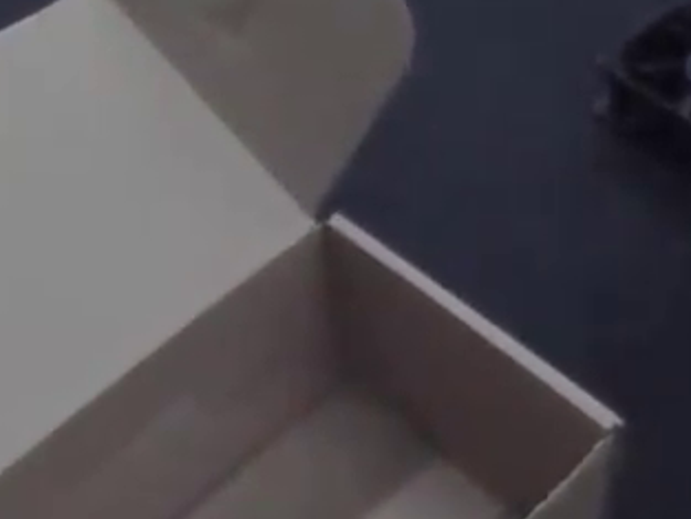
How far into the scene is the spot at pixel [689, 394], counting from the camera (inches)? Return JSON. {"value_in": 18.1}
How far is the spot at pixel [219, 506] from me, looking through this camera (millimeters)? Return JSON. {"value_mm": 444}
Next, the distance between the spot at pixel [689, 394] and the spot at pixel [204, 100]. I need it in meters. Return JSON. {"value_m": 0.217}
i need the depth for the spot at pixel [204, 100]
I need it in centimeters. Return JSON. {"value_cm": 42.5}
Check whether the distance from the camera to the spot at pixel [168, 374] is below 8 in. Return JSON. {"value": false}
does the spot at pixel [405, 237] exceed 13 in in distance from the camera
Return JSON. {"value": true}
